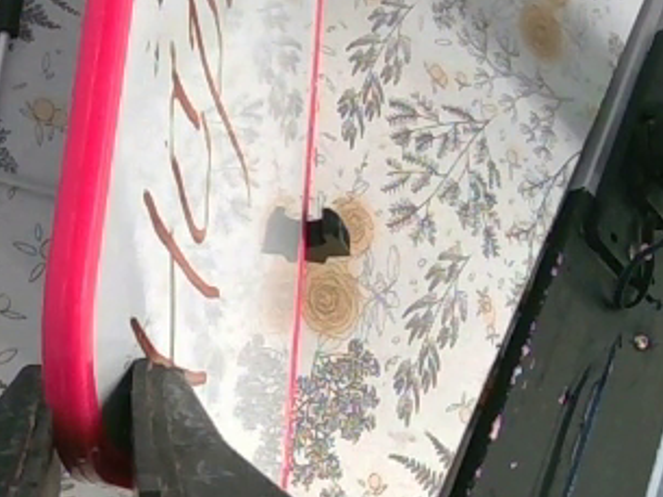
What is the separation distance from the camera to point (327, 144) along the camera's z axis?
1.592 ft

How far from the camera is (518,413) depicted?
1.744 ft

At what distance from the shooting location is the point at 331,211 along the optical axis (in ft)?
1.429

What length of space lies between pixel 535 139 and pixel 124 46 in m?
0.495

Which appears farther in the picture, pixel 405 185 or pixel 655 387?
pixel 655 387

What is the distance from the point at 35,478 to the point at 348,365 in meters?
0.377

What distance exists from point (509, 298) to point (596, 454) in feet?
0.333

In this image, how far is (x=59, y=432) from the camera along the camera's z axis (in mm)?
118

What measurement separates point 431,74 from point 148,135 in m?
0.419

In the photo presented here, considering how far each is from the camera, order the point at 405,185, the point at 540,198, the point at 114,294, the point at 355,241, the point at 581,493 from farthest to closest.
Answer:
1. the point at 540,198
2. the point at 581,493
3. the point at 405,185
4. the point at 355,241
5. the point at 114,294

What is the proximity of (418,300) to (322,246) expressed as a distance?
0.086 meters

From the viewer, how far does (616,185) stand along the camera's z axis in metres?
0.623

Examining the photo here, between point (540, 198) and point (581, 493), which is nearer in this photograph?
point (581, 493)

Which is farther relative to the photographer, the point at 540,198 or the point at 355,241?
the point at 540,198

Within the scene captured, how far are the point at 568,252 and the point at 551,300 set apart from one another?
1.41 inches

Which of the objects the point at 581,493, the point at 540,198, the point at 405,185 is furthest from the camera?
the point at 540,198

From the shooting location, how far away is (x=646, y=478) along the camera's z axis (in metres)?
0.591

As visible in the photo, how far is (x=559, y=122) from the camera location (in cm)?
61.7

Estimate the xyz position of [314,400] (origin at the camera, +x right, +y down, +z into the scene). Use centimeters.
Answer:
(-1.0, 7.1, 44.5)

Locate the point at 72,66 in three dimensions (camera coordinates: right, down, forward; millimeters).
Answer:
(-112, -79, 393)

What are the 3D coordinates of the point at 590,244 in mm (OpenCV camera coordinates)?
(148, -2, 600)

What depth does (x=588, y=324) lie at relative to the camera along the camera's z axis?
1.912ft

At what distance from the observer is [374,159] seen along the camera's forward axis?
1.657ft
